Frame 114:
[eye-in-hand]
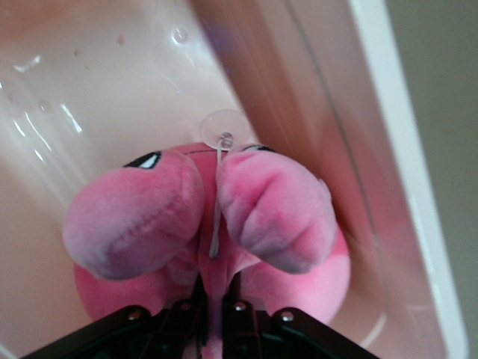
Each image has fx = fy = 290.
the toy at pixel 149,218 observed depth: 13.1 cm
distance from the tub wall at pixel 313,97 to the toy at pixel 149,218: 17.2 cm
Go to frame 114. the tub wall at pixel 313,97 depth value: 24.0 cm
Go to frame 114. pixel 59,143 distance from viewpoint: 22.8 cm
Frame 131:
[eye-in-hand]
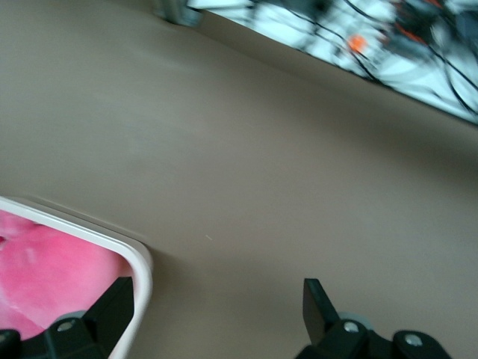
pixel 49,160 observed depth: 51.3 cm
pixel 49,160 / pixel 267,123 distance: 40.1 cm
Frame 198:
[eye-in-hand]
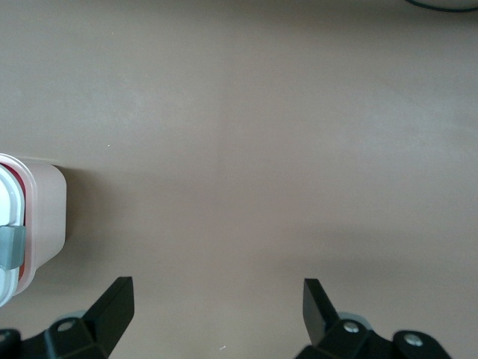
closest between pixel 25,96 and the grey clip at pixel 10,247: the grey clip at pixel 10,247
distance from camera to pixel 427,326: 62.7 cm
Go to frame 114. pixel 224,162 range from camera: 15.5 cm
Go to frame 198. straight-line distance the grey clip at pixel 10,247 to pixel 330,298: 59.7 cm
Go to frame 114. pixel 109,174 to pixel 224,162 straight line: 5.8 cm
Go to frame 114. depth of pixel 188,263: 15.2 cm
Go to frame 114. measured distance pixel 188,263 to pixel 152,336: 5.8 cm
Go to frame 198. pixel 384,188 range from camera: 60.2 cm
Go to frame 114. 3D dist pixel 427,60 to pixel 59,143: 32.1 cm
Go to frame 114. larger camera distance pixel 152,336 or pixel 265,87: pixel 265,87
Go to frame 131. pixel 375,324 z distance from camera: 54.1 cm
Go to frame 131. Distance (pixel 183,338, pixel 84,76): 50.8 cm
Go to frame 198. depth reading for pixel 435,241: 61.3 cm
